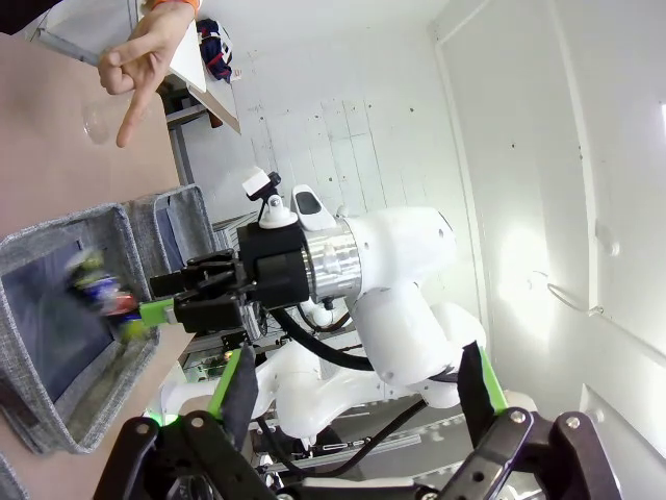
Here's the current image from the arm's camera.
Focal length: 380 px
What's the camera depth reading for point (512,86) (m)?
2.25 meters
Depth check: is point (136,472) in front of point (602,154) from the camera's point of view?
yes
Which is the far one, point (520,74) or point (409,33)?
point (409,33)
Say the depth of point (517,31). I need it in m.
1.93 meters
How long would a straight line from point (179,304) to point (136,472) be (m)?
0.27 meters
